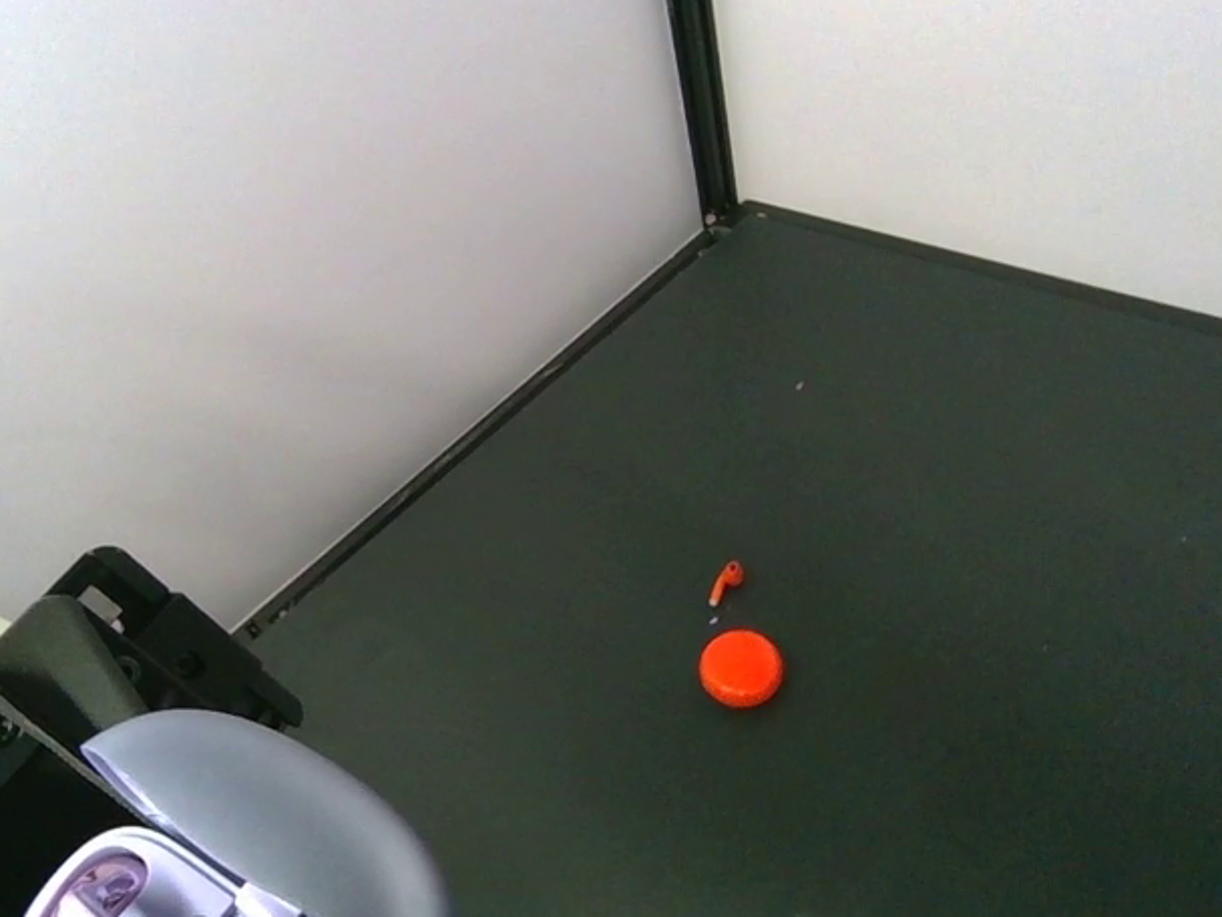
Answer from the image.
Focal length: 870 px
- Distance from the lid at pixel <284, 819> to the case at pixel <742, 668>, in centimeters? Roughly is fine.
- 47 cm.
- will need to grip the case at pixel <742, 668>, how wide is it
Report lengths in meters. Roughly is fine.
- 0.05 m.
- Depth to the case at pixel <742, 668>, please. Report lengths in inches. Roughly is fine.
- 21 in.
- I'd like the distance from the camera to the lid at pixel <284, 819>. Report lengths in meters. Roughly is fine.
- 0.11 m.
